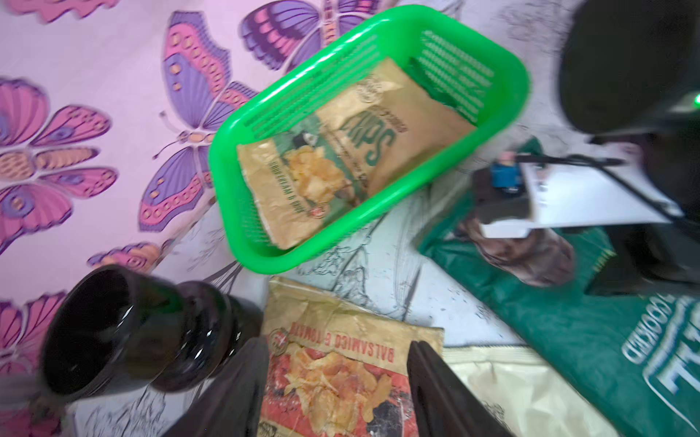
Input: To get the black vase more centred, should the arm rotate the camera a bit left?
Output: yes
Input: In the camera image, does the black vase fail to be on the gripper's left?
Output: no
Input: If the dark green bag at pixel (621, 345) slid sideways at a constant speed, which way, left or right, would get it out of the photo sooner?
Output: right
